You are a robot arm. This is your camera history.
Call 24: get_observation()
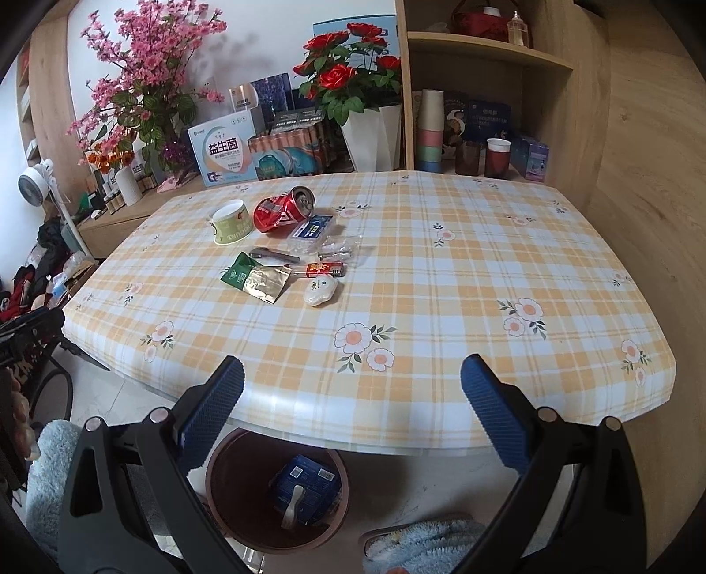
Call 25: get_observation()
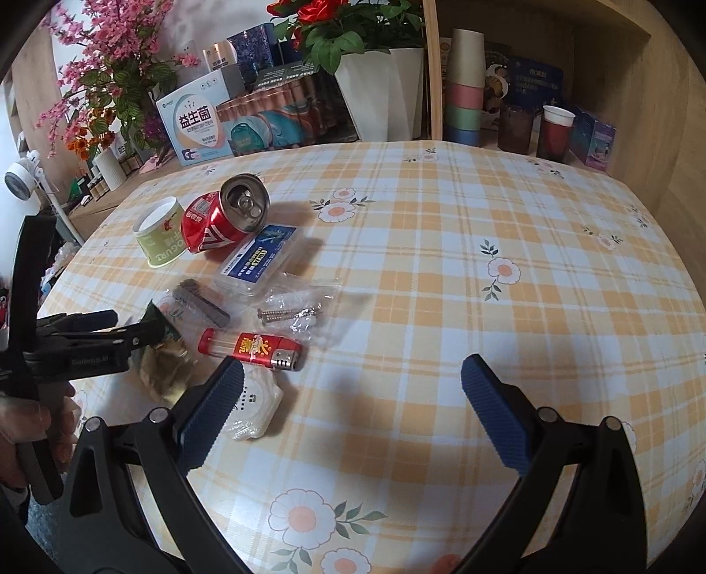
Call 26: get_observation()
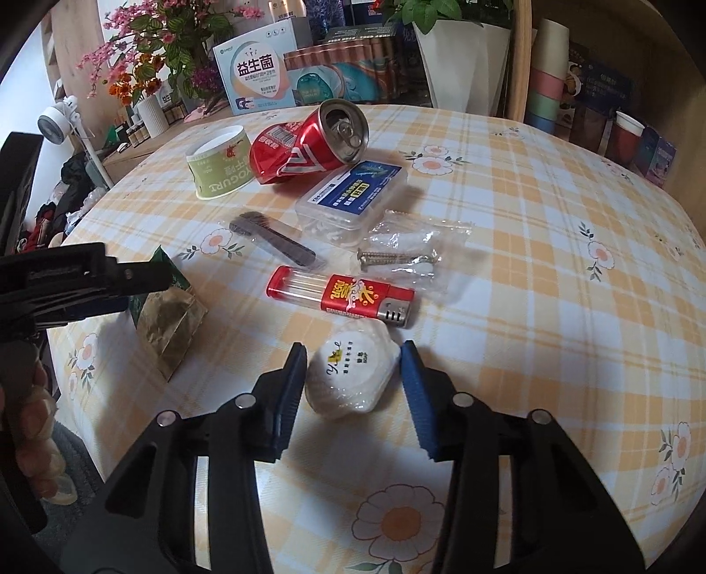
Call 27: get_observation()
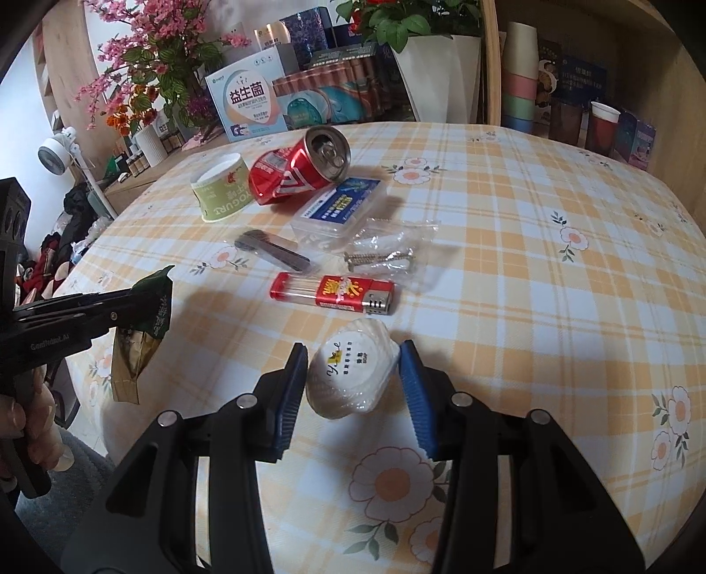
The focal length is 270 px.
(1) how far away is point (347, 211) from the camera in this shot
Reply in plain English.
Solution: The camera is 19.7 cm from point (347, 211).
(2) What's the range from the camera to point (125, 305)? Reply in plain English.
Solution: The camera is 13.0 cm from point (125, 305).
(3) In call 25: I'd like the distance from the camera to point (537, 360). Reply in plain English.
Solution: Point (537, 360) sits about 14.9 cm away.
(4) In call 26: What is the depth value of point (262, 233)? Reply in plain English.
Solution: 19.2 cm from the camera.
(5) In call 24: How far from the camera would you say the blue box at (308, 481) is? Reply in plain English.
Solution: It's roughly 48.8 cm from the lens.
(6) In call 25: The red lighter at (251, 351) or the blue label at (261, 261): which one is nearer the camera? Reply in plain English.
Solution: The red lighter is in front.
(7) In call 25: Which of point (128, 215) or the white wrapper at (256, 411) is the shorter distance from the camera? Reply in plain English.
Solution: the white wrapper at (256, 411)
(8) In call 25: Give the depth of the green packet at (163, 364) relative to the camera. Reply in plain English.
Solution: 15.8 cm.
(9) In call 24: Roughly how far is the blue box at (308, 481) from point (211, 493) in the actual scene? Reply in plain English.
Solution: Around 23.8 cm, point to point.
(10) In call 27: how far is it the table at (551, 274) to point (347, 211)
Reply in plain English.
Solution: approx 15.9 cm
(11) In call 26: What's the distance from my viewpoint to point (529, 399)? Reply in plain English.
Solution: Its depth is about 10.5 cm.
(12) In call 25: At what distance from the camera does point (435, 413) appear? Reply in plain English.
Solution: I'd say 14.1 cm.
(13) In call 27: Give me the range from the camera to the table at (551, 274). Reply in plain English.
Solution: Roughly 15.9 cm.
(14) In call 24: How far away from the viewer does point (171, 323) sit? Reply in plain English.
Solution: About 31.8 cm.
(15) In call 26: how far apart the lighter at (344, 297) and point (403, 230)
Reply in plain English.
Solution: About 5.5 cm.
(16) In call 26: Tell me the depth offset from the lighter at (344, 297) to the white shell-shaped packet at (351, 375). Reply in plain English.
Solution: Something like -3.2 cm.
